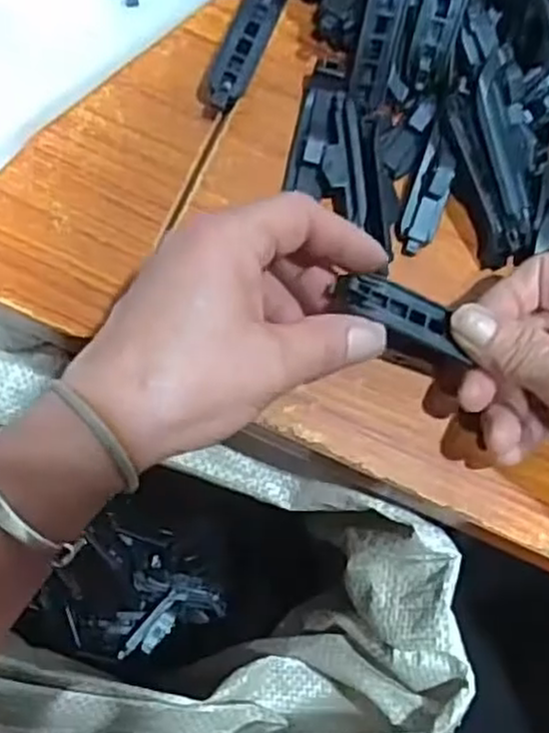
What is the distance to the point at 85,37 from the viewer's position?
0.371 metres

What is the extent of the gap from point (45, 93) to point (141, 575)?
396mm

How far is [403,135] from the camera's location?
37.5cm

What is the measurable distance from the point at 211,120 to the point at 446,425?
0.599ft

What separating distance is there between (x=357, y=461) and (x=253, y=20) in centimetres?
21.0

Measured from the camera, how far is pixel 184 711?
1.246ft

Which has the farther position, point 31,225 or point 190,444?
point 31,225

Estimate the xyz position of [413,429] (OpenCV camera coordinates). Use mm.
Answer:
(64, 31, 344)

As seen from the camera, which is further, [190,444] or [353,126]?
[353,126]

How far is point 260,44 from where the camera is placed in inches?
14.64

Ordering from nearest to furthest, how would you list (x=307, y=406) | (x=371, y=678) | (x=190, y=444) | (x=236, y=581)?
(x=190, y=444) → (x=307, y=406) → (x=371, y=678) → (x=236, y=581)

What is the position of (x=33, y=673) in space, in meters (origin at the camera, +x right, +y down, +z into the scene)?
(-0.129, 0.163, 0.366)

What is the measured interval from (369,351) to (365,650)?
0.615ft

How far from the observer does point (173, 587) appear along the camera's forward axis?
24.00 inches

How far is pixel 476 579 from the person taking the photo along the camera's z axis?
45.9 cm

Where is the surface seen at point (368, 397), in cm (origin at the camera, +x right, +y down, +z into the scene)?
(4.4, 1.6, 34.9)

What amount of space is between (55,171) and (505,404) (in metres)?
0.230

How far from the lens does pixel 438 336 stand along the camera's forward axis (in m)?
0.324

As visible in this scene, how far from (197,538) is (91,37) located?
16.65 inches

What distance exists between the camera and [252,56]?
14.54 inches

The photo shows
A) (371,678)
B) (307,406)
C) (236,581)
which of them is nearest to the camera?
(307,406)

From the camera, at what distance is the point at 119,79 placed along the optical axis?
374mm
